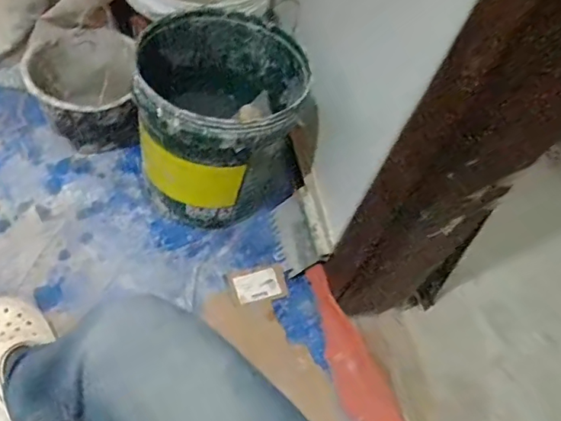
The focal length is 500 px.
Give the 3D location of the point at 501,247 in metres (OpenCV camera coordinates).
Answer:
(0.748, 0.128, 1.921)

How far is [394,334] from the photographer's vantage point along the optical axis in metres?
0.977

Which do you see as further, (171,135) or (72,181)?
(72,181)

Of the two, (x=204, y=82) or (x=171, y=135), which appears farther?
(x=204, y=82)

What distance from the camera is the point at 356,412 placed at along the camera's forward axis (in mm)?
896

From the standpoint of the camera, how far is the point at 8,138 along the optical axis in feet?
3.380

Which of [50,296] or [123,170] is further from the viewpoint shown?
[123,170]

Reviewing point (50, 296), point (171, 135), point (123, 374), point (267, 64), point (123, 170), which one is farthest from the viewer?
point (123, 170)

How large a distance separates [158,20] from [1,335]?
0.602 m

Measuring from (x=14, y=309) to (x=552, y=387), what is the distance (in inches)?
39.05

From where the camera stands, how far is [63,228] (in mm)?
937

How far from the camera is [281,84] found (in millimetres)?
947

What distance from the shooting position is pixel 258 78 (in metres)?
0.956

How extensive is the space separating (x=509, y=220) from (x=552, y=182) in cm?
22.7

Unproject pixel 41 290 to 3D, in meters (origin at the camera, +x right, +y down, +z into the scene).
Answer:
(-0.431, 0.146, 0.838)

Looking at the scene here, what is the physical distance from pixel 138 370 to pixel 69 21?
2.979 ft

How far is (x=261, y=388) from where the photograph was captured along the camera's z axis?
42.1 cm

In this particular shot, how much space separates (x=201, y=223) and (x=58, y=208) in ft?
0.970

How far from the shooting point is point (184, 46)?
909 millimetres

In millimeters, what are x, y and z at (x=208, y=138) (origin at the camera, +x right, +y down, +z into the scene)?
(-115, -113, 771)

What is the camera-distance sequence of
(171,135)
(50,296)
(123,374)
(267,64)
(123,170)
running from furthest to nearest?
(123,170)
(267,64)
(50,296)
(171,135)
(123,374)

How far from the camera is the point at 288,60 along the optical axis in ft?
3.027

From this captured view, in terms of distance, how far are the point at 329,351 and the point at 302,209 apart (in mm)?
270
